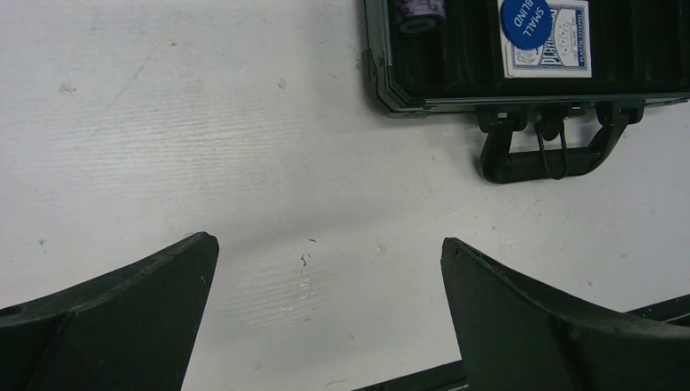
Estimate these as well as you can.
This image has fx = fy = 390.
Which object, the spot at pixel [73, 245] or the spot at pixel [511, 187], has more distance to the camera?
The spot at pixel [511, 187] is deeper.

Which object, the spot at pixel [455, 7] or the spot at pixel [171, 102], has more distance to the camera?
The spot at pixel [455, 7] is deeper.

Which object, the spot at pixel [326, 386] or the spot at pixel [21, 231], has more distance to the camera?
The spot at pixel [326, 386] is deeper.

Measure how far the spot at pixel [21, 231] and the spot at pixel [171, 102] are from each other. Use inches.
Looks like 4.8 in.

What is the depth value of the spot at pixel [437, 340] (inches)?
The camera is 12.6 in from the spot at pixel [437, 340].

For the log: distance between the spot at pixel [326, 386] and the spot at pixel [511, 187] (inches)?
The distance is about 9.0 in.

